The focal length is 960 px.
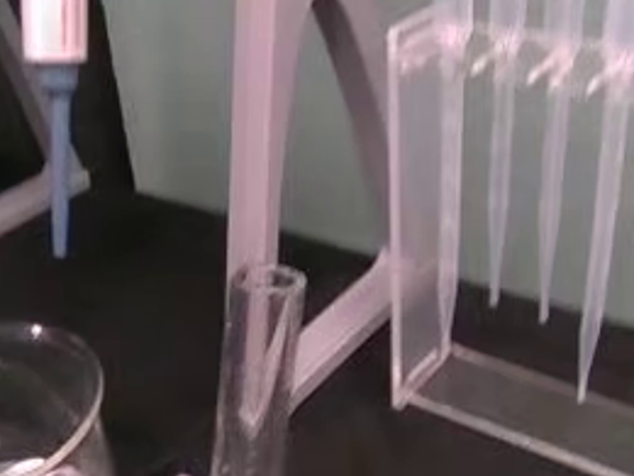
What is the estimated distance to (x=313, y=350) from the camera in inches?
19.33

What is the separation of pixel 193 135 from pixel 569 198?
0.42m

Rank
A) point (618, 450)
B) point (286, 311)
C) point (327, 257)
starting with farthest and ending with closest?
point (327, 257) > point (618, 450) > point (286, 311)

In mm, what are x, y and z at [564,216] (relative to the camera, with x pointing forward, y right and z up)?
(850, 217, 19)

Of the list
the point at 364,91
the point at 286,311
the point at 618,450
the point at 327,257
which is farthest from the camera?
the point at 327,257

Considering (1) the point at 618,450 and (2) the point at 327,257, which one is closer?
(1) the point at 618,450

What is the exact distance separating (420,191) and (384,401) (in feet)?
0.36

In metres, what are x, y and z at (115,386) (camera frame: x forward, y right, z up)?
(0.495, -0.104, -0.077)

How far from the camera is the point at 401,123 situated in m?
0.40

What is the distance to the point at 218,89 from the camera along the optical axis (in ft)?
3.30

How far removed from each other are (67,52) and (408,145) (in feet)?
0.54

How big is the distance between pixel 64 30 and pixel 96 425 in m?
0.21

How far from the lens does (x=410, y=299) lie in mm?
450

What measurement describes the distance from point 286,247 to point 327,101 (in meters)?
0.36

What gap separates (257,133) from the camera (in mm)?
406

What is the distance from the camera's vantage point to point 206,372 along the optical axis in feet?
1.65

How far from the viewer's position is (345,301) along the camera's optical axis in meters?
0.53

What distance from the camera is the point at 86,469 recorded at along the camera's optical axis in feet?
0.99

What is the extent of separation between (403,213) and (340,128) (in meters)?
0.54

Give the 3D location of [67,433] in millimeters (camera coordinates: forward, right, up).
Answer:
(356, -94, -73)

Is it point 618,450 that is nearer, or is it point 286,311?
point 286,311

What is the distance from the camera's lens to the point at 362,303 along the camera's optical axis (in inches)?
20.64
